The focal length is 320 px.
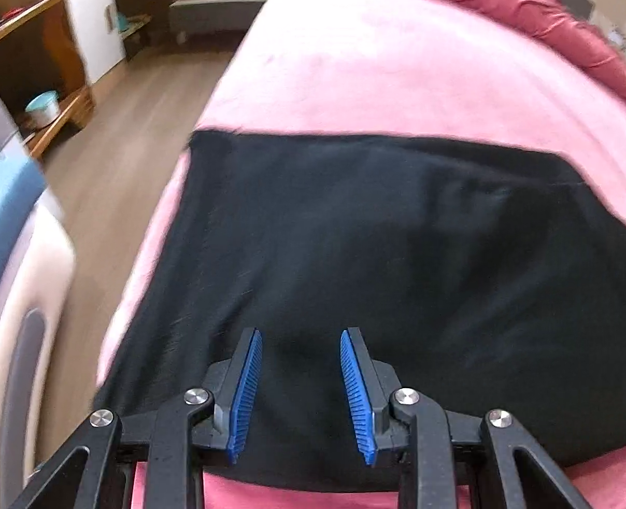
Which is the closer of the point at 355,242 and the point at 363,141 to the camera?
the point at 355,242

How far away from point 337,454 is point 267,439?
0.03 meters

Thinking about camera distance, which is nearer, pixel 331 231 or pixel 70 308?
pixel 331 231

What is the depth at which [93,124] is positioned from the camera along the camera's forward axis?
0.89 meters

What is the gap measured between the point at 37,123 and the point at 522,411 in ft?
3.98

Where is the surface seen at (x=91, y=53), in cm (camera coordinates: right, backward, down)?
(-85.0, -83.9, -78.0)

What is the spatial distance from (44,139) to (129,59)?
799 millimetres

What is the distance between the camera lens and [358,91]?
268 millimetres

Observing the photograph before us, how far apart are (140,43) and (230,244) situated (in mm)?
1743

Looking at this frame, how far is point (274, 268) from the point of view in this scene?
156mm

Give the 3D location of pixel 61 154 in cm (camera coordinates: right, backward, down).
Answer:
(-84.0, -79.6, -33.3)

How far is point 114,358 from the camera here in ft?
0.41

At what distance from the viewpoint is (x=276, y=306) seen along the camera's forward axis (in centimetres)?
14.5

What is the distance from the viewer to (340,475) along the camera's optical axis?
113mm

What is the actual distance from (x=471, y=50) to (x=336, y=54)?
28.3cm

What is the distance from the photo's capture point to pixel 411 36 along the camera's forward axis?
15.20 inches

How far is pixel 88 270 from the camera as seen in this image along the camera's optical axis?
613mm

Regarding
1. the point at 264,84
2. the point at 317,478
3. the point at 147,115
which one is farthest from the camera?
the point at 147,115

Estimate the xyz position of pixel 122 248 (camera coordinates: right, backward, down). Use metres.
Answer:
(-0.442, -0.656, -0.014)

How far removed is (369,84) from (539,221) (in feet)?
0.65

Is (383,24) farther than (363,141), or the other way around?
(383,24)

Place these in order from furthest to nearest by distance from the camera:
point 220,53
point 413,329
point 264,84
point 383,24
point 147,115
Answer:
point 220,53 → point 147,115 → point 383,24 → point 264,84 → point 413,329

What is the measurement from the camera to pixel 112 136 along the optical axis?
86.0cm
